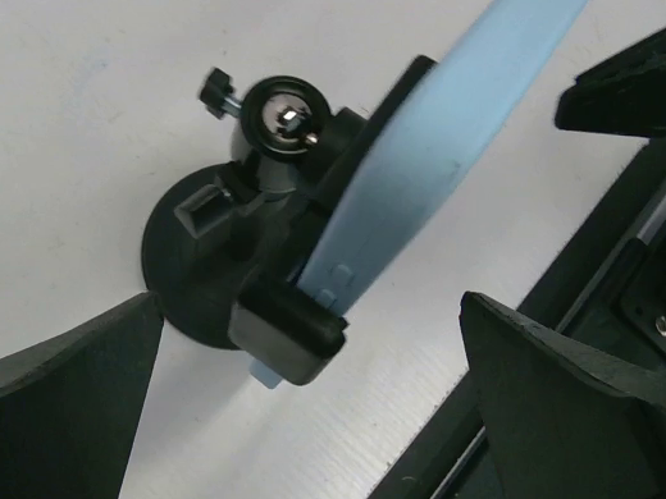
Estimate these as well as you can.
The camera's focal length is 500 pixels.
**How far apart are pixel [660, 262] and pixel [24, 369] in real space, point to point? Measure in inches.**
Approx. 16.0 inches.

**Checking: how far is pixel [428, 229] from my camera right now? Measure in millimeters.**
Approx. 339 millimeters.

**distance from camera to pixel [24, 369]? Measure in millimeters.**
Approx. 87 millimeters.

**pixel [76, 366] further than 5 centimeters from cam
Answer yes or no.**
Yes.

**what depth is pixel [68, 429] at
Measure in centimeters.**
Approx. 9.3 centimeters.

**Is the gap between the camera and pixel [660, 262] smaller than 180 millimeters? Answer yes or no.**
No.

